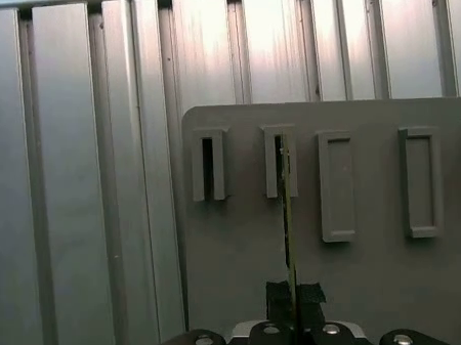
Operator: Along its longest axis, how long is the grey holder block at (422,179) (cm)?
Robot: 5.8 centimeters
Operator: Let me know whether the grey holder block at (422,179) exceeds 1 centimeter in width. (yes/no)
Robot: Yes
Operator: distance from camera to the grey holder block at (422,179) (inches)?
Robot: 8.5 inches
